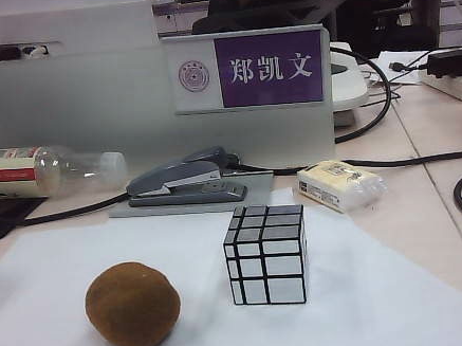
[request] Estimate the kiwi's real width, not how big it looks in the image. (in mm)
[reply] Roughly 68 millimetres.
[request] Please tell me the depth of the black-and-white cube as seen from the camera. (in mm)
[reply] Roughly 354 millimetres.
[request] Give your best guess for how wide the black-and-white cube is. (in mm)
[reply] Roughly 60 millimetres.
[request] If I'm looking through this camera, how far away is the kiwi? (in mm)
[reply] Roughly 328 millimetres.
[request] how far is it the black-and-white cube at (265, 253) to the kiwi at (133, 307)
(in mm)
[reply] Roughly 100 millimetres.
